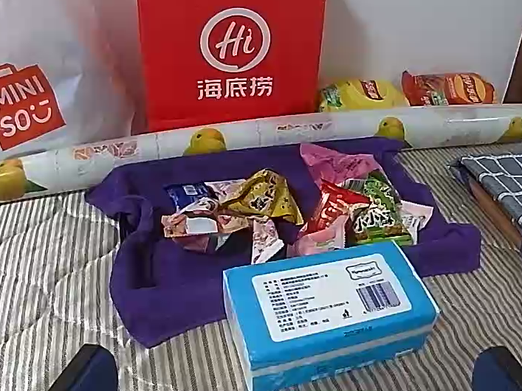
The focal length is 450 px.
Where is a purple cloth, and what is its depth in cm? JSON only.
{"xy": [165, 288], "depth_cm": 36.6}
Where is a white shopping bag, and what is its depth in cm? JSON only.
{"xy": [5, 45], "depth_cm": 38.7}
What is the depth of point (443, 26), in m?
0.704
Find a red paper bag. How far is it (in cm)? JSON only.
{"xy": [230, 12], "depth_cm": 48.3}
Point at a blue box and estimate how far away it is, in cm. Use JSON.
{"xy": [321, 315], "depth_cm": 33.3}
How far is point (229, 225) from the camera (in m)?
0.414
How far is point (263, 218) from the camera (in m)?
0.453
